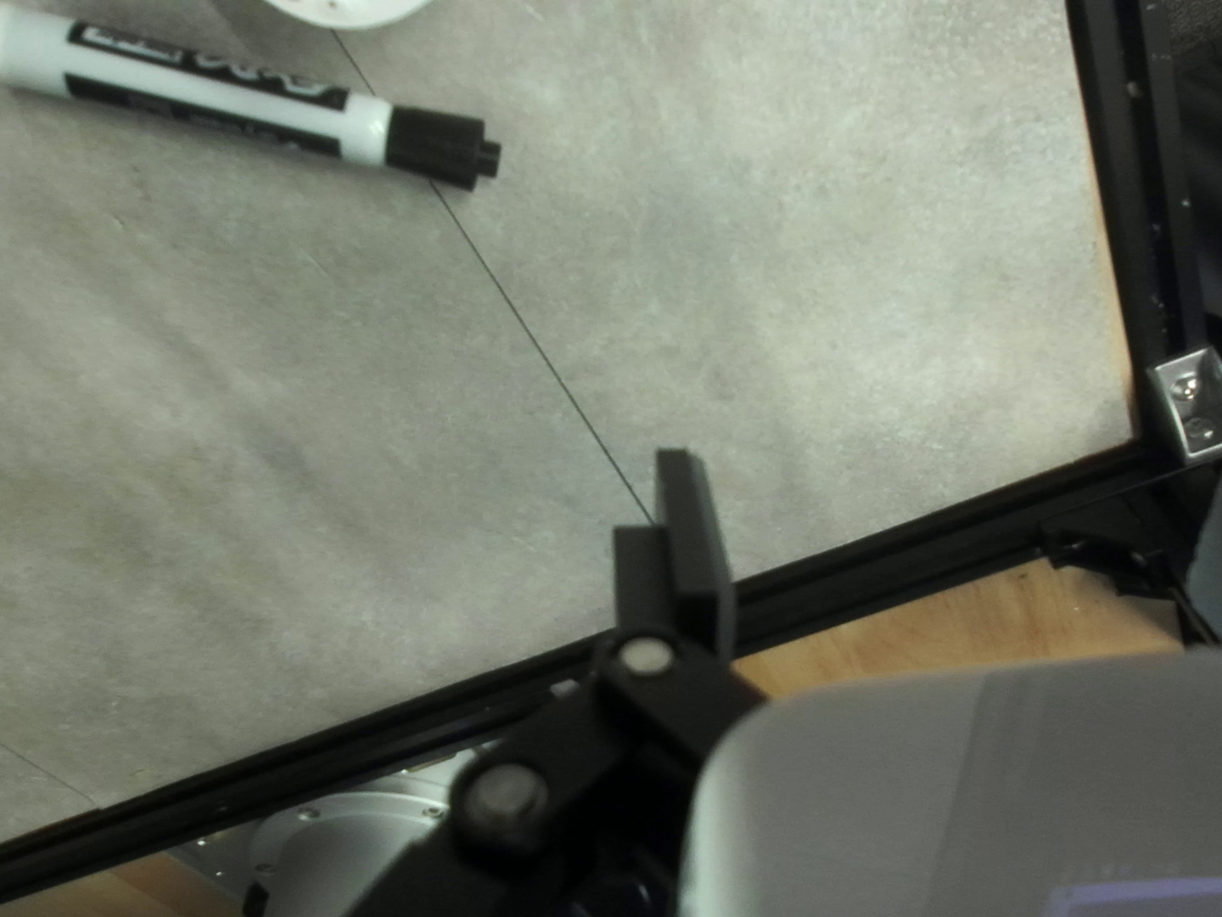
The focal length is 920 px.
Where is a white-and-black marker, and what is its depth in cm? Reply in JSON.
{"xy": [54, 55], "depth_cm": 19.9}
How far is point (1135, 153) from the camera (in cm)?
24.6
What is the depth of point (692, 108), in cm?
23.2
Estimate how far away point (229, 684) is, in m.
0.349
